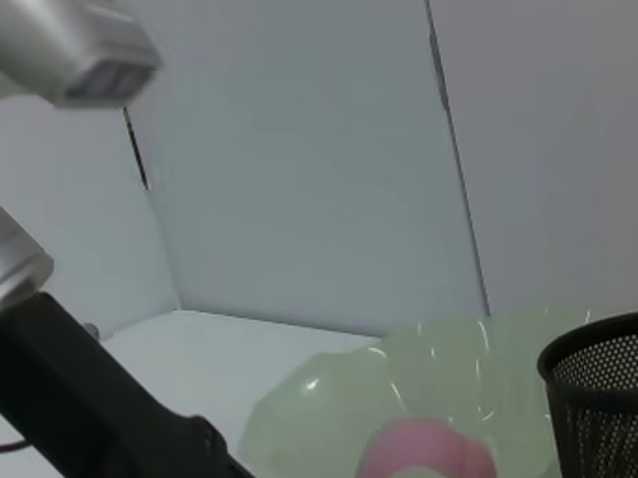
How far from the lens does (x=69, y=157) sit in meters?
1.011

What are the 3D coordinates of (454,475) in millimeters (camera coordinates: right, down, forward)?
(60, 105, 497)

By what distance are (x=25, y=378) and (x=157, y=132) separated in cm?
66.1

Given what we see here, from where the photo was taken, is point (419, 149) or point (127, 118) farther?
point (127, 118)

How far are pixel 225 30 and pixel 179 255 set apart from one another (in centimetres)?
25.3

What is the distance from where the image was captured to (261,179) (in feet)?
2.975

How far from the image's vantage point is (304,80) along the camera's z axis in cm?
82.4

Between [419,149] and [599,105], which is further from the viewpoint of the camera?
[419,149]

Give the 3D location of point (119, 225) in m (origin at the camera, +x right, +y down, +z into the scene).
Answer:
(-0.185, -0.012, 1.044)

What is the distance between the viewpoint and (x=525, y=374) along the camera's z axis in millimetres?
617

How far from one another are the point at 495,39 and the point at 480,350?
184 mm

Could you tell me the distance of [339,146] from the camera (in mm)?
816

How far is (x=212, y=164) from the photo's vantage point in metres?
0.953

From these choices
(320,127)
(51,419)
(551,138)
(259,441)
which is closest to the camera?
(51,419)

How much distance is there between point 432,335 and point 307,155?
0.246m

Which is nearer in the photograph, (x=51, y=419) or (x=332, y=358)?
(x=51, y=419)

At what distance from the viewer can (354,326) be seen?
87.4 centimetres

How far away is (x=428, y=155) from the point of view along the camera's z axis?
0.748 m

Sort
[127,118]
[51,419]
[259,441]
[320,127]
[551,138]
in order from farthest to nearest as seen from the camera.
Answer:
[127,118]
[320,127]
[551,138]
[259,441]
[51,419]

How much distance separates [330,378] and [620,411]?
0.867 feet

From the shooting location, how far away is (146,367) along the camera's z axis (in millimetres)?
915

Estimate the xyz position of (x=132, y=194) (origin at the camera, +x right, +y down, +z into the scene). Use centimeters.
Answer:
(-17.3, -4.2, 104.9)

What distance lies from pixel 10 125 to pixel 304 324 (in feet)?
1.015
